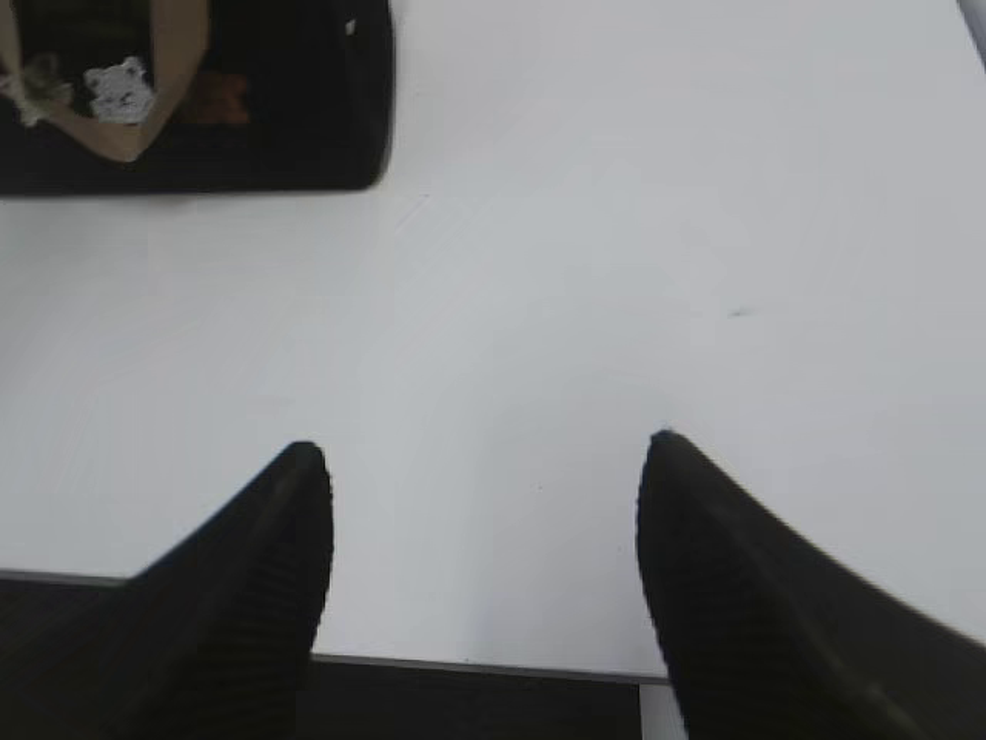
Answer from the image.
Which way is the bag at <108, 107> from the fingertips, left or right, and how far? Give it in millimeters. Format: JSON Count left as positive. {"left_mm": 197}
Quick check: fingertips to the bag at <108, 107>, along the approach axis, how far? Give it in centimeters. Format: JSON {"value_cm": 32.9}
